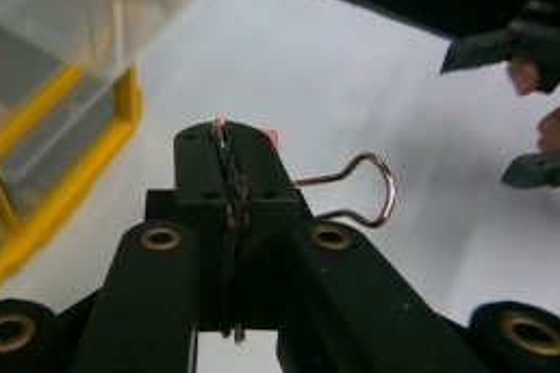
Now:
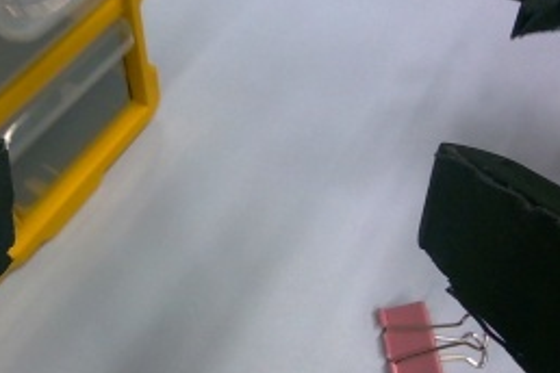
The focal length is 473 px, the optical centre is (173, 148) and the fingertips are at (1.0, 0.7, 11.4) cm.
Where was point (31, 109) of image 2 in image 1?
[42, 126]
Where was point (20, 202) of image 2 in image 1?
[20, 212]
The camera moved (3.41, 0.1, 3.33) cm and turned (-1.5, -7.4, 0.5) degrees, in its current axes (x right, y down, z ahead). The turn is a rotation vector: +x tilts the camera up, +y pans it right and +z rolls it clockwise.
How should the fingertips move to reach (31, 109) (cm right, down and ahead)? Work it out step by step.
Same point in image 1: (42, 126)
Lens distortion: small
Without the rotation = (42, 126) rotated by (1.5, 7.4, -0.5) degrees = (105, 115)
Disparity in x = 105 - 31 = 74 px
Pixels from centre = 105 - 173 = -68 px
Depth = (focal length * move right - pixels from centre * move ahead) / disparity = (473 * 3.41 - (-68) * 3.33) / 74 = (1612.93 - (-226.44)) / 74 = 1839.37 / 74 = 24.9 cm
Right of the camera = (x - centre x) * depth / focal length = (31 - 173) * 24.9 / 473 = -7.5 cm
Down from the camera = (y - centre y) * depth / focal length = (109 - 148) * 24.9 / 473 = -2.1 cm
From the fingertips = (right, down, depth) - fingertips = (-7.5, -2.1, 24.9) - (1.0, 0.7, 11.4) = (-8.5, -2.8, 13.5) cm
Would closing now pinch that exact spot? no
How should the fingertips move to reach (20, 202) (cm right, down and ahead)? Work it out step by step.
Same point in image 1: (20, 212)
Lens distortion: small
Without the rotation = (20, 212) rotated by (1.5, 7.4, -0.5) degrees = (86, 199)
Disparity in x = 86 - 20 = 66 px
Pixels from centre = 86 - 173 = -87 px
Depth = (focal length * move right - pixels from centre * move ahead) / disparity = (473 * 3.41 - (-87) * 3.33) / 66 = (1612.93 - (-289.71)) / 66 = 1902.64 / 66 = 28.8 cm
Right of the camera = (x - centre x) * depth / focal length = (20 - 173) * 28.8 / 473 = -9.3 cm
Down from the camera = (y - centre y) * depth / focal length = (202 - 148) * 28.8 / 473 = 3.3 cm
From the fingertips = (right, down, depth) - fingertips = (-9.3, 3.3, 28.8) - (1.0, 0.7, 11.4) = (-10.3, 2.6, 17.4) cm
Would closing now pinch that exact spot? no
